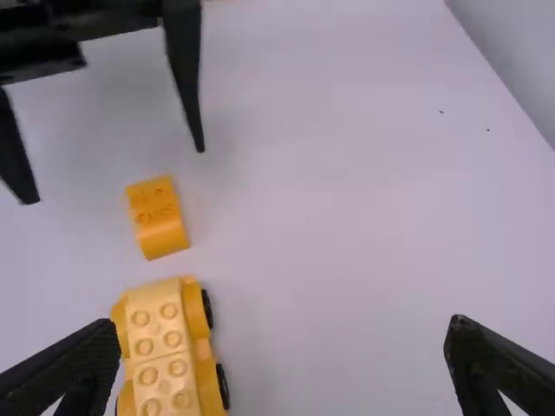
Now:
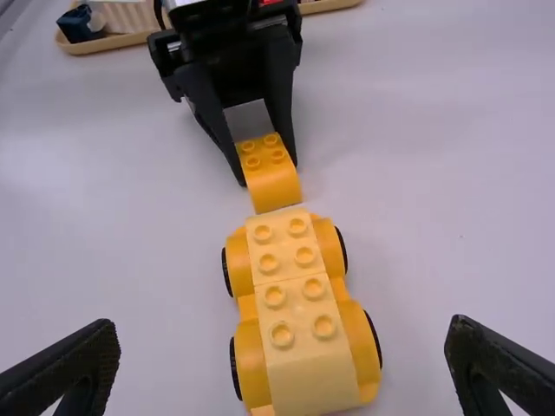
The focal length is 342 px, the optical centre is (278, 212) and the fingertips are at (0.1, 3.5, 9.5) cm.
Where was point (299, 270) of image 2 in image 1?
[167, 350]
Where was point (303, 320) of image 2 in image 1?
[167, 395]
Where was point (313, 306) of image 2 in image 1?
[176, 382]
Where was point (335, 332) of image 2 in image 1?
[189, 402]
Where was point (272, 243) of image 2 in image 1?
[147, 325]
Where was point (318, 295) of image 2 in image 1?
[180, 371]
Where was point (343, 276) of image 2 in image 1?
[208, 335]
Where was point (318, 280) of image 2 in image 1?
[181, 358]
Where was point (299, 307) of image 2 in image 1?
[165, 382]
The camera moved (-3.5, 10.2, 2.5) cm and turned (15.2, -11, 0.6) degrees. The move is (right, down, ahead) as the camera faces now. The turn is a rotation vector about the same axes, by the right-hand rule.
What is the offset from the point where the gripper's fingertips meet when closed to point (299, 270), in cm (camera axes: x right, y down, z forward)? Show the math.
Same point in image 1: (167, 350)
Lens distortion: small
With the camera's turn undone = (167, 350) rotated by (-15.2, 11, -0.6) degrees = (227, 462)
Parallax in y = 462 - 270 = 192 px
Pixels from centre = 462 - 212 = 250 px
Depth = (focal length * move down - pixels from centre * move ahead) / parallax = (342 * 10.2 - 250 * 2.5) / 192 = (3488.4 - 625) / 192 = 2863.4 / 192 = 14.9 cm
Right of the camera = (x - centre x) * depth / focal length = (299 - 278) * 14.9 / 342 = 0.9 cm
Down from the camera = (y - centre y) * depth / focal length = (270 - 212) * 14.9 / 342 = 2.5 cm
Offset = (right, down, depth) - fingertips = (0.9, 2.5, 14.9) - (0.1, 3.5, 9.5) = (0.8, -1.0, 5.4) cm
If I closed now, would that point be between the fingertips? no
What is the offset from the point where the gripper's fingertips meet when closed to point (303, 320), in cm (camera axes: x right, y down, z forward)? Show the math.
Same point in image 1: (167, 395)
Lens distortion: small
With the camera's turn undone = (167, 395) rotated by (-15.2, 11, -0.6) degrees = (224, 522)
Parallax in y = 522 - 320 = 202 px
Pixels from centre = 522 - 212 = 310 px
Depth = (focal length * move down - pixels from centre * move ahead) / parallax = (342 * 10.2 - 310 * 2.5) / 202 = (3488.4 - 775) / 202 = 2713.4 / 202 = 13.4 cm
Right of the camera = (x - centre x) * depth / focal length = (303 - 278) * 13.4 / 342 = 1.0 cm
Down from the camera = (y - centre y) * depth / focal length = (320 - 212) * 13.4 / 342 = 4.2 cm
Offset = (right, down, depth) - fingertips = (1.0, 4.2, 13.4) - (0.1, 3.5, 9.5) = (0.9, 0.7, 3.9) cm
If I closed now, would that point be between the fingertips? no
